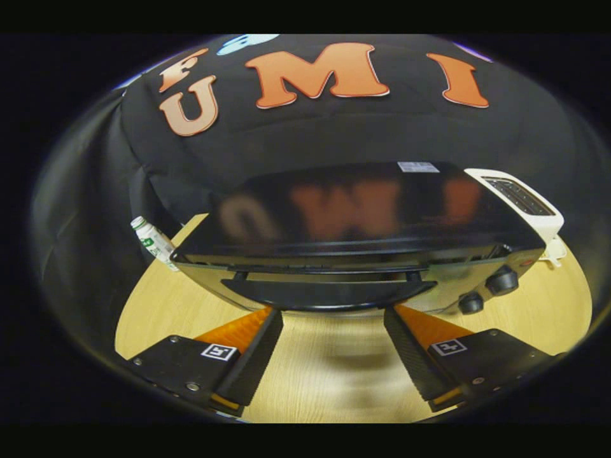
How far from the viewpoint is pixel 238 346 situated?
8.8 centimetres

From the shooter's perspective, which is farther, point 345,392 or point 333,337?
point 333,337

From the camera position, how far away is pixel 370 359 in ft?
0.75

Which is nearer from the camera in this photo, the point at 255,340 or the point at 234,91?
the point at 255,340

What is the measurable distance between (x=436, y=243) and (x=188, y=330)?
19.09 inches

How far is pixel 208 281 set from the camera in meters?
0.22

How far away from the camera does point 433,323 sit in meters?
0.09

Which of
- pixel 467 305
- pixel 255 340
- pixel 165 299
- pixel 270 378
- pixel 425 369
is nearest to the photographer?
pixel 425 369

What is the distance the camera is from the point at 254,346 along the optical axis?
9.0 cm

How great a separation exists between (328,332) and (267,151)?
1.891 feet

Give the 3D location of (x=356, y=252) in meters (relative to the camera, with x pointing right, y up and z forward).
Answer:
(0.035, -0.019, 0.141)

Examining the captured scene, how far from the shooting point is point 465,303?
0.17 metres

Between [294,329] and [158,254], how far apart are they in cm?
47.1

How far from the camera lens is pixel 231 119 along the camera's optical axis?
0.53 m

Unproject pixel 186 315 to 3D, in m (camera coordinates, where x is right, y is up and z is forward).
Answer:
(-0.288, -0.225, 0.394)

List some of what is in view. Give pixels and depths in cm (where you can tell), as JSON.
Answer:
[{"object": "light wooden table", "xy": [331, 374], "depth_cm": 22.4}, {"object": "white slot toaster", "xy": [522, 200]}, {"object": "black toaster oven", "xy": [357, 222]}, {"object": "green label", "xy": [149, 242]}, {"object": "long dark door handle", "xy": [328, 294]}]

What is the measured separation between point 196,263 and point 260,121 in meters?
0.52

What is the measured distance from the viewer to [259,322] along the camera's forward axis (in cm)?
12.3
